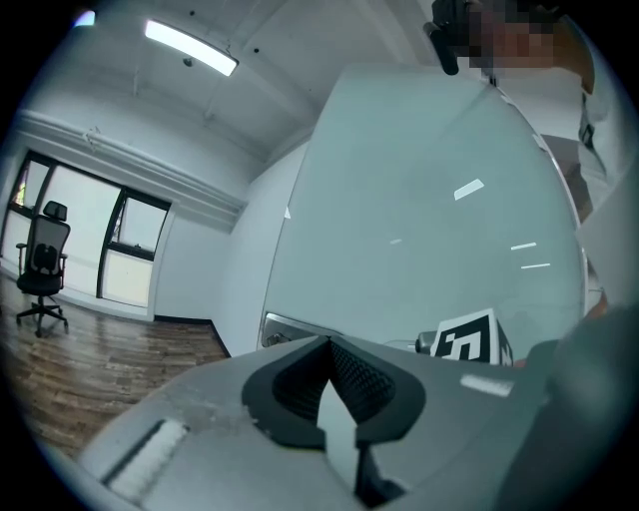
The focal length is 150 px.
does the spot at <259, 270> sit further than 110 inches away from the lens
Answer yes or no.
No
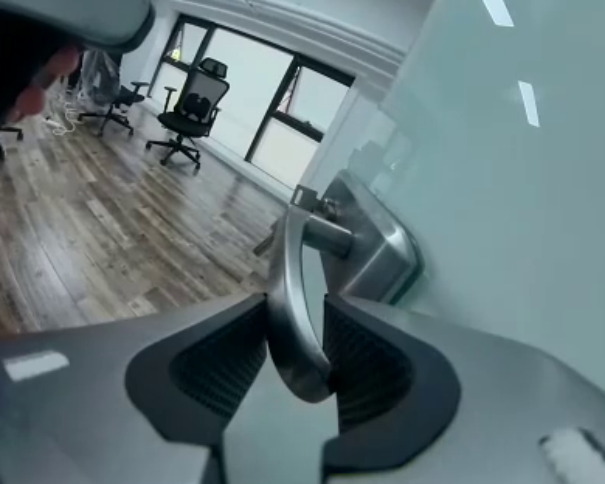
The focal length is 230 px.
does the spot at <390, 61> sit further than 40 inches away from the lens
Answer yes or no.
Yes
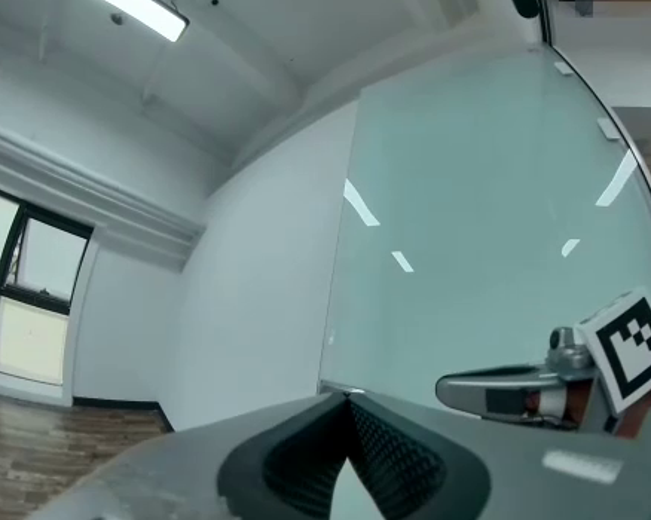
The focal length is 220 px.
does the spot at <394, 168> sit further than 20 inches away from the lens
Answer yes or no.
Yes
